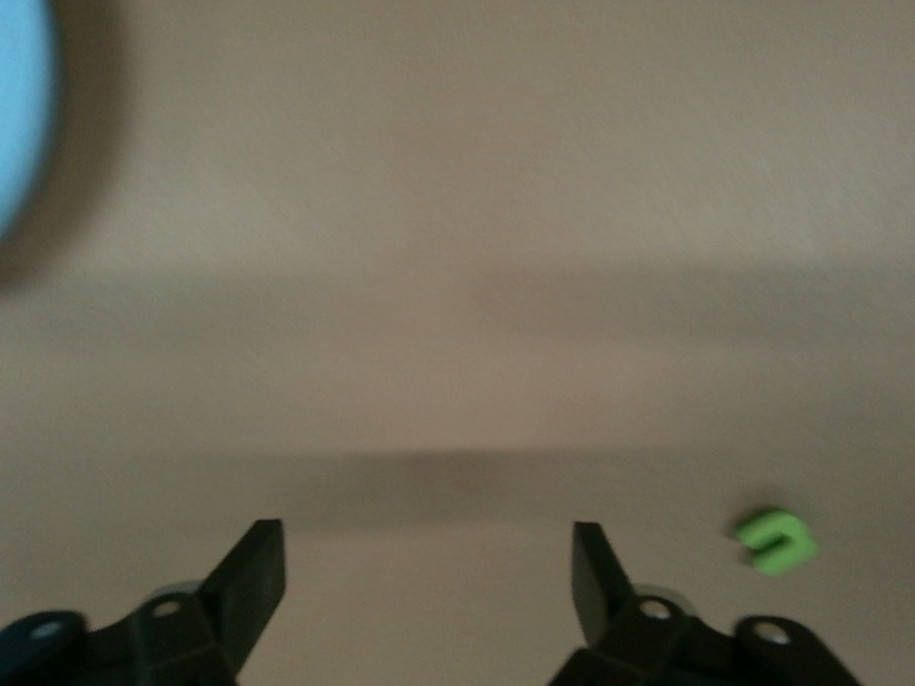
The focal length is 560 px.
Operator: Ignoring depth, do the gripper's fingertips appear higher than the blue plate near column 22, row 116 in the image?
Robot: No.
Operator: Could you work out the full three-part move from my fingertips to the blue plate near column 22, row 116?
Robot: 0.140 m to the left, 0.139 m up, 0.036 m forward.
